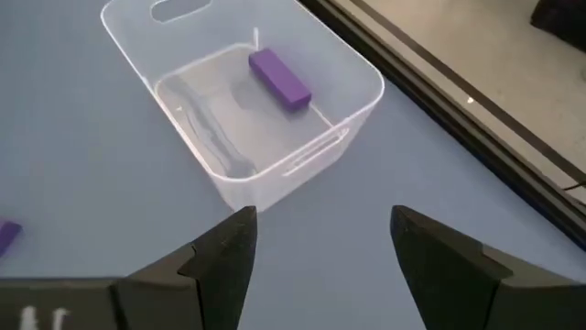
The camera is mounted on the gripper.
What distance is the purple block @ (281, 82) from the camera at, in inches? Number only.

11.0

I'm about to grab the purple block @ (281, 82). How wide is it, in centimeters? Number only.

2.7

